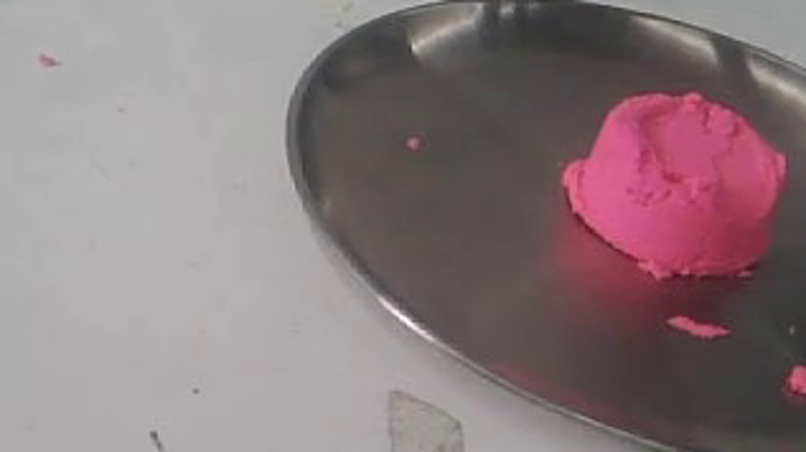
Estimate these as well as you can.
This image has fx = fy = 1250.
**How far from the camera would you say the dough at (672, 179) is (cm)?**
41.0 centimeters

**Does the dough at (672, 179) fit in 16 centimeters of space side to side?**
yes

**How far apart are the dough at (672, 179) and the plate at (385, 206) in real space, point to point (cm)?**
9.4 centimeters

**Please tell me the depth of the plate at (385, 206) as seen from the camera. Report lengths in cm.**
41.3 centimeters

